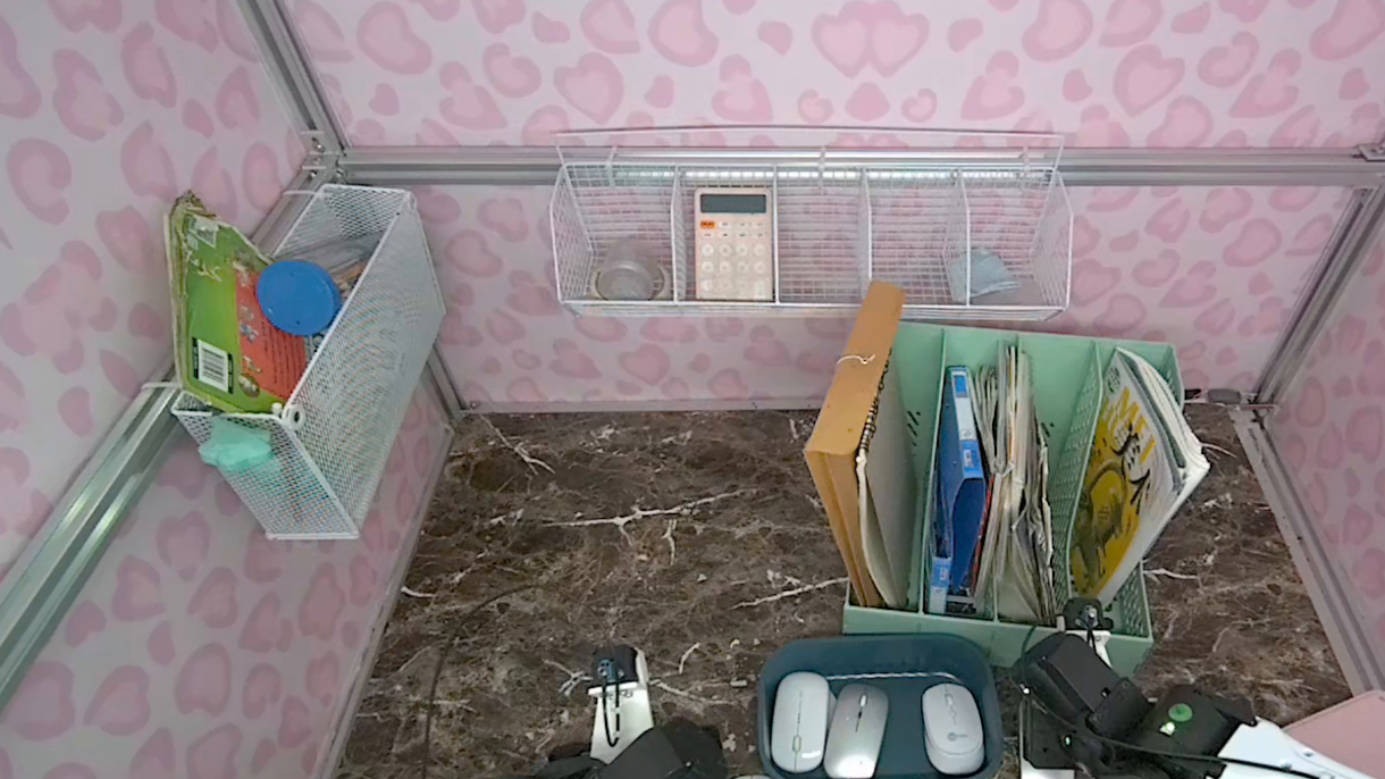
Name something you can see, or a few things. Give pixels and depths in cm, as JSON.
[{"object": "white mesh side basket", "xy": [315, 465], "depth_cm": 73.7}, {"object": "blue folder", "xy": [959, 495], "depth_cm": 86.9}, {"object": "mint green clip", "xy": [233, 444], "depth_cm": 64.2}, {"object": "grey small cup", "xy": [989, 275], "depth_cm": 102.2}, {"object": "yellow comic book", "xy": [1147, 457], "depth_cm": 85.4}, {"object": "brown cardboard notebook", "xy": [832, 461], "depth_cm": 74.3}]
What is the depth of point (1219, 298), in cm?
113.6
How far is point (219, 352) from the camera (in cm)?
69.6
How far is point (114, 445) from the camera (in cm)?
66.2
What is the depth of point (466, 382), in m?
1.250
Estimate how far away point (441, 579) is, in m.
1.051
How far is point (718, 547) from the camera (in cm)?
107.7
